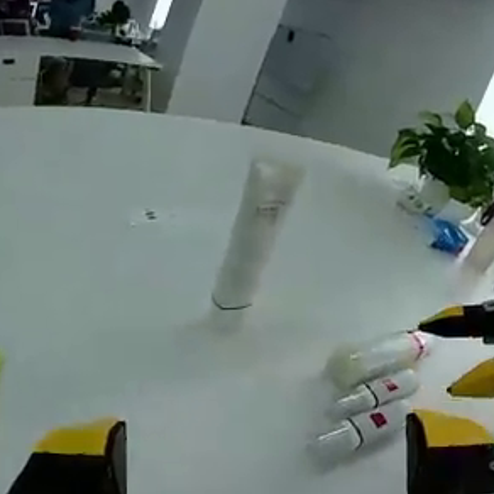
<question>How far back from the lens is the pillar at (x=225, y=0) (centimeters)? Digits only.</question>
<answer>212.1</answer>
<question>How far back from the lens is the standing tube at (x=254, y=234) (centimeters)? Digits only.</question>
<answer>30.5</answer>
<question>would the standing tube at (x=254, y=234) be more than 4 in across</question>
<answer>no</answer>
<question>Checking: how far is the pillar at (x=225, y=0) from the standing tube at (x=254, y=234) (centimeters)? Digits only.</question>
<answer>262.5</answer>
